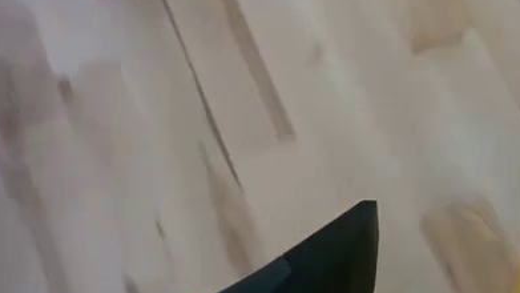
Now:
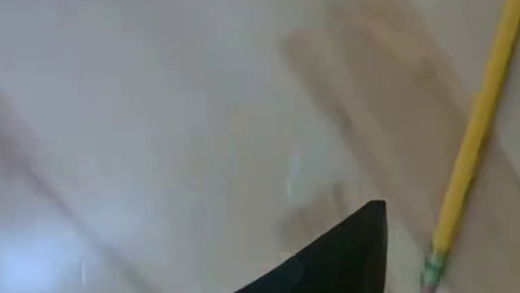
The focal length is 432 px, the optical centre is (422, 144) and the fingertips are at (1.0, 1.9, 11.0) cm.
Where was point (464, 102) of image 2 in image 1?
[519, 269]
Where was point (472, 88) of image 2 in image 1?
out of view
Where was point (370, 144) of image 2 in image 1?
[462, 284]
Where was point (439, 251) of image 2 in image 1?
out of view
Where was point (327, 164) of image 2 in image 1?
out of view
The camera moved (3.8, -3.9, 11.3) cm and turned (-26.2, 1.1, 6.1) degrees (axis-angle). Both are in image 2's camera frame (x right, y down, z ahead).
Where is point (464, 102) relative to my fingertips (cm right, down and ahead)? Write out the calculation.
Match in image 1: (519, 269)
Lens distortion: small
With the camera's turn undone = (519, 269) rotated by (26.2, -1.1, -6.1) degrees = (510, 57)
Shift in x = 510 - 464 = 46 px
Pixels from centre = 510 - 422 = 88 px
Depth = (focal length · move right - pixels from centre · move ahead) / shift = (432 · 3.8 - 88 · 11.3) / 46 = (1641.6 - 994.4) / 46 = 647.2 / 46 = 14.1 cm
Right of the camera = (x - centre x) · depth / focal length = (464 - 422) · 14.1 / 432 = 1.4 cm
Down from the camera = (y - centre y) · depth / focal length = (102 - 144) · 14.1 / 432 = -1.4 cm
Offset = (right, down, depth) - fingertips = (1.4, -1.4, 14.1) - (1.0, 1.9, 11.0) = (0.4, -3.3, 3.1) cm
Between the fingers? no
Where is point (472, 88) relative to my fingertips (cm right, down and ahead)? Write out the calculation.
Match in image 1: out of view, so can't triangulate
Depth by eye ≈ 13.9 cm
Right of the camera = (x - centre x) · depth / focal length = (472 - 422) · 13.9 / 432 = 1.6 cm
Down from the camera = (y - centre y) · depth / focal length = (88 - 144) · 13.9 / 432 = -1.8 cm
Offset = (right, down, depth) - fingertips = (1.6, -1.8, 13.9) - (1.0, 1.9, 11.0) = (0.6, -3.7, 2.9) cm
Between the fingers? no
